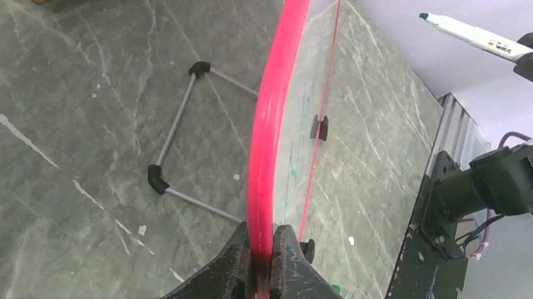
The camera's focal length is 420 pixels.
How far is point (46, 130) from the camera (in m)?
0.31
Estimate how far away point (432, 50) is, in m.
0.79
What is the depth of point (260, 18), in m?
0.53
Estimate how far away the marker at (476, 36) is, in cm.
23.6
